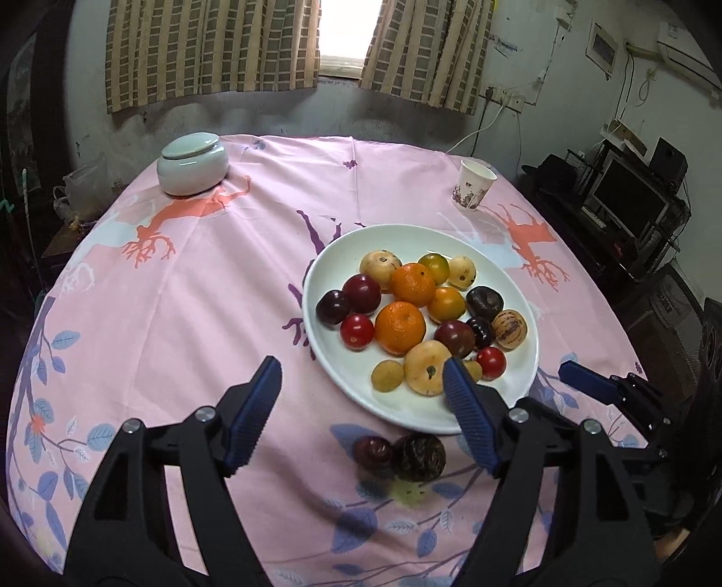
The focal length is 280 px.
**Question:** The paper cup at pixel (475,184): more than 80 centimeters from the lens or not?
1: Yes 2: No
**Answer:** 2: No

**Question:** What is the depth value of the dark rough fruit at pixel (420,457)?
1: 11.4 centimeters 2: 17.4 centimeters
**Answer:** 2: 17.4 centimeters

**Question:** How much extra depth does the surface at (366,228) have over the dark red plum at pixel (372,452)?
1: 15.7 centimeters 2: 7.6 centimeters
**Answer:** 1: 15.7 centimeters

**Question:** Camera distance of the pale green lidded jar at pixel (193,164)?
1: 68.5 centimeters 2: 36.1 centimeters 3: 129.8 centimeters 4: 246.0 centimeters
**Answer:** 2: 36.1 centimeters

**Question:** Please give distance of the dark rough fruit at pixel (420,457) from the dark red plum at pixel (372,452).
1: 3.6 centimeters 2: 6.3 centimeters
**Answer:** 1: 3.6 centimeters

**Question:** Give me the range from the camera to the surface at (526,411).
1: 15.7 centimeters 2: 7.2 centimeters
**Answer:** 2: 7.2 centimeters

**Question:** Which is further into the scene, the surface at (375,412) or the surface at (342,396)?
1: the surface at (375,412) 2: the surface at (342,396)
**Answer:** 2: the surface at (342,396)

